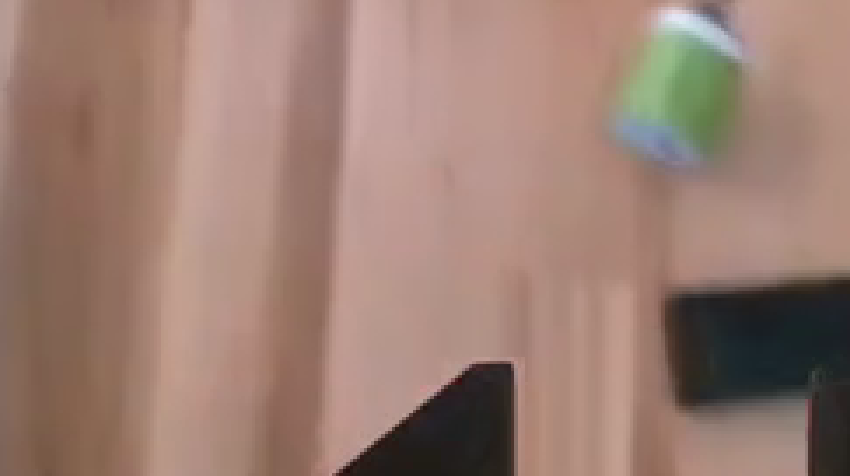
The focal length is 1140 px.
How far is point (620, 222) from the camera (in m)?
0.338
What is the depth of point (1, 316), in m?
0.291
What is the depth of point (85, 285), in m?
0.297
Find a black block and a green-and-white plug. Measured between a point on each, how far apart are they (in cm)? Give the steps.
Black block: at (774, 341), depth ≈ 32.7 cm
Green-and-white plug: at (680, 89), depth ≈ 31.9 cm
Gap in the image plane ≈ 7.7 cm
Depth gap = 32.7 - 31.9 = 0.8 cm
Total distance = √(gap in the image plane² + depth gap²) = √(7.7² + 0.8²) = 7.7 cm
